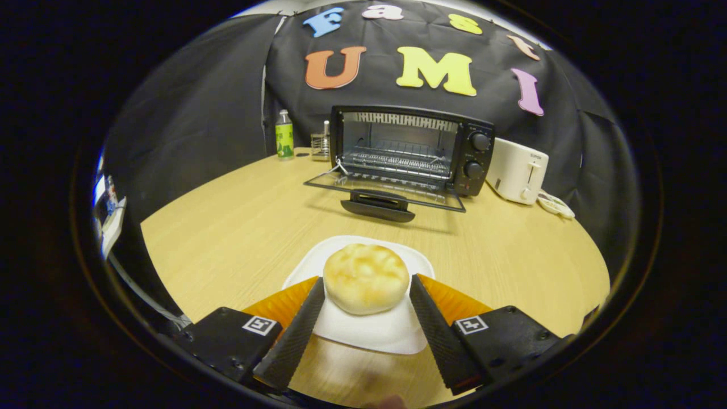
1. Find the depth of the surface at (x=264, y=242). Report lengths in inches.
Roughly 8.9 in.
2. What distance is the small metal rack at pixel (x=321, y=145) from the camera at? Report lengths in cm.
The small metal rack at pixel (x=321, y=145) sits about 53.1 cm away.
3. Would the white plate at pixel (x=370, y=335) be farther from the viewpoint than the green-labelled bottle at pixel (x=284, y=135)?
No.
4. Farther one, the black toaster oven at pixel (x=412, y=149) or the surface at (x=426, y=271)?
The black toaster oven at pixel (x=412, y=149), by depth.
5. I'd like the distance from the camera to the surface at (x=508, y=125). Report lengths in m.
Estimated at 0.537 m.
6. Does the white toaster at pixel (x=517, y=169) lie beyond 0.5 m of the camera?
No.
